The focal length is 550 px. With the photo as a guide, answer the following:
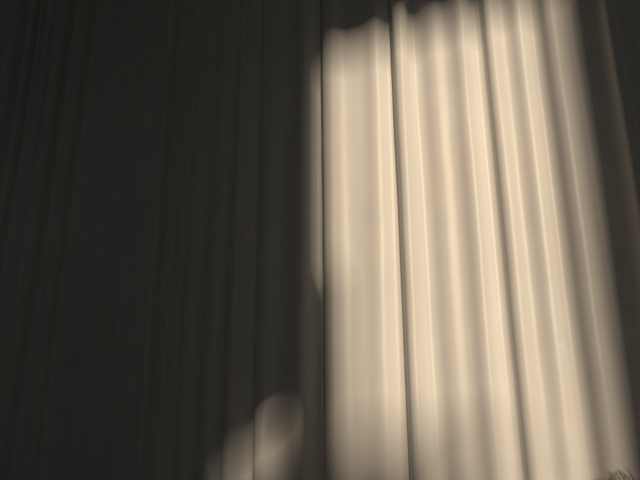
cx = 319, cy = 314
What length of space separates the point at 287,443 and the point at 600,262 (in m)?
2.29

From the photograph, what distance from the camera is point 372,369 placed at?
365 cm

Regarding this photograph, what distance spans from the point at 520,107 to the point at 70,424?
4211mm

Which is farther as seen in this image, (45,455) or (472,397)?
(45,455)

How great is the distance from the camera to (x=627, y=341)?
10.3ft

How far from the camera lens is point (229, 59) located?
477cm

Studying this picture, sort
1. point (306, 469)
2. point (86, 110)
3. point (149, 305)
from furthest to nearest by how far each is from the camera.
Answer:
point (86, 110)
point (149, 305)
point (306, 469)

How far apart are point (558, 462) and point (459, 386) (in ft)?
2.27

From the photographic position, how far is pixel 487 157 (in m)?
3.72

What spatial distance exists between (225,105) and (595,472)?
388 centimetres

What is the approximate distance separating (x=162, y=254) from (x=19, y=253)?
5.76ft

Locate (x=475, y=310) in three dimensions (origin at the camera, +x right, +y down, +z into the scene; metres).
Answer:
(0.98, -0.02, 3.46)

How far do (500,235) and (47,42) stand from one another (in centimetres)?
527

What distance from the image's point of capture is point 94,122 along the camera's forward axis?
5307 millimetres

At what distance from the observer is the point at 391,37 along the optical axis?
4214 millimetres

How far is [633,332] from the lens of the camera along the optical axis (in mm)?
3122

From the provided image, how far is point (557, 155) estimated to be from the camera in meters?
3.48

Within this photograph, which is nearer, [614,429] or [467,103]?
[614,429]

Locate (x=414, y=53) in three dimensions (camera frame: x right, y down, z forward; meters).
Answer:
(0.70, -1.95, 4.10)

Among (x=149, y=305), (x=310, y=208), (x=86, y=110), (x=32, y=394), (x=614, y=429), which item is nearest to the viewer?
(x=614, y=429)

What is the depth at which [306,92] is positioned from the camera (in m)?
4.34

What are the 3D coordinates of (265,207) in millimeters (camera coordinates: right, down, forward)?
(-421, -824, 4224)

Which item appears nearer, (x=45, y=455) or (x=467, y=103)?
(x=467, y=103)
